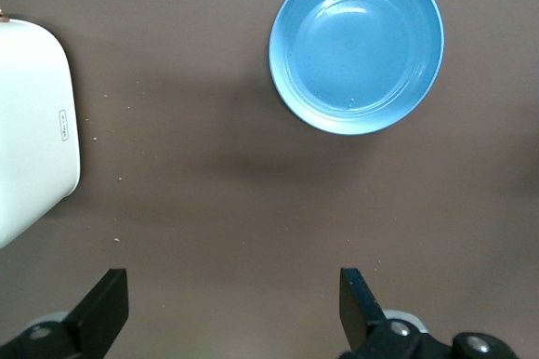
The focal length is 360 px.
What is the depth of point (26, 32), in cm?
38.9
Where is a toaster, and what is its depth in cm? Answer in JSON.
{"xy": [18, 140], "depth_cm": 35.4}
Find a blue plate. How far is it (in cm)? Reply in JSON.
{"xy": [357, 45], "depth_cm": 43.0}
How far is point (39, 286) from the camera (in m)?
0.567
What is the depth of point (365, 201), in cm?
50.2
